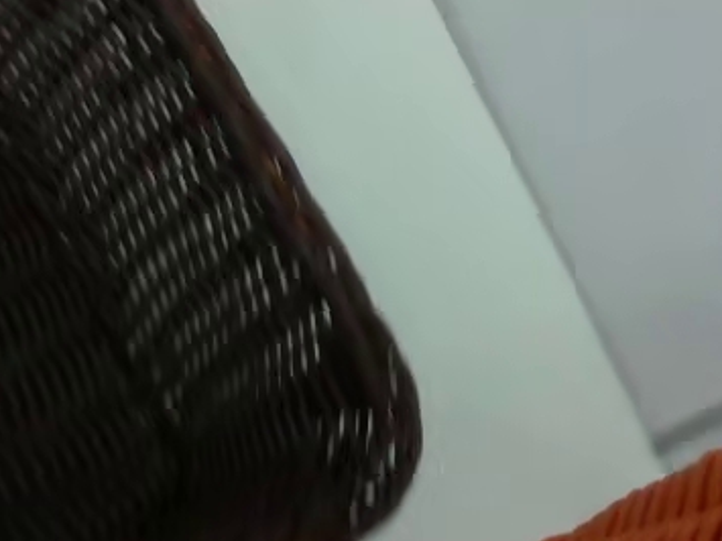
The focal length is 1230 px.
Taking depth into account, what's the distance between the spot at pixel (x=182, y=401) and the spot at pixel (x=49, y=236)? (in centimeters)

around 7.1 centimeters

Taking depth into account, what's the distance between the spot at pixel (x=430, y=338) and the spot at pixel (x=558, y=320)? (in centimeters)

around 9.0 centimeters

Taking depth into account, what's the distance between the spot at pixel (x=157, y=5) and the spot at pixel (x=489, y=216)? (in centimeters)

around 27.4 centimeters

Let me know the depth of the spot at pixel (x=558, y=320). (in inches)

around 24.1 inches

